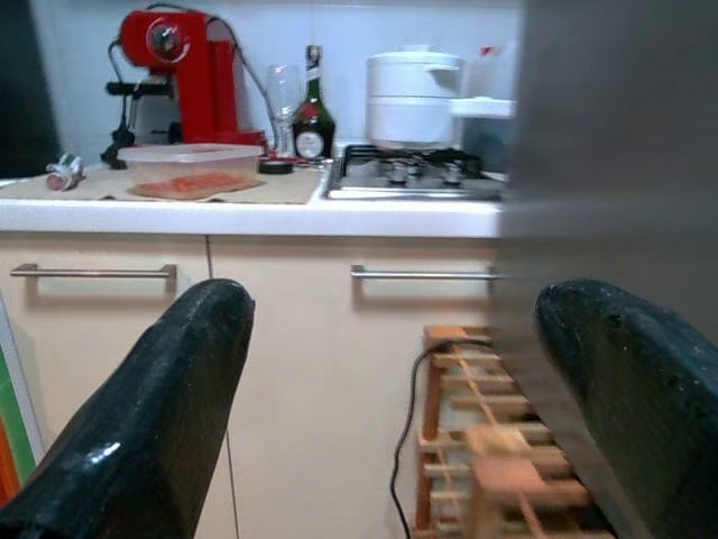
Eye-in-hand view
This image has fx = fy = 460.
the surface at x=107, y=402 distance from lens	2 in
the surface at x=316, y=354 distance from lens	25 in
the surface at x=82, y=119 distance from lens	42 in
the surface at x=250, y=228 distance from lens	23 in
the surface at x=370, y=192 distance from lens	24 in
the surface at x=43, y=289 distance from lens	24 in
